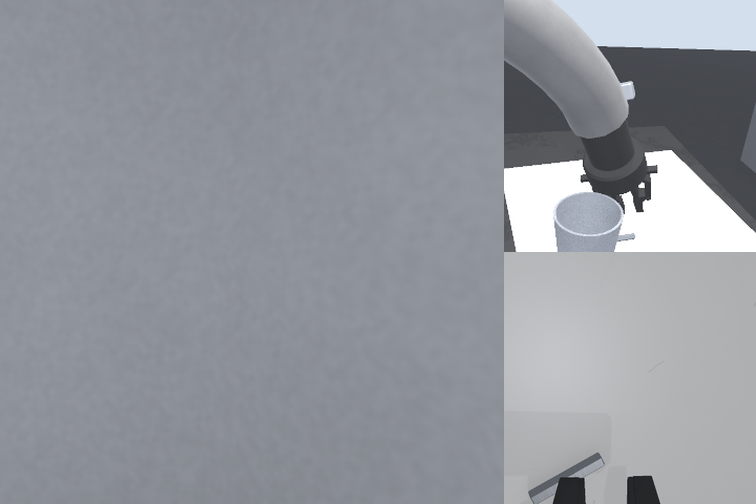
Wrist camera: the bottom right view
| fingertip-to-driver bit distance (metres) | 0.043 |
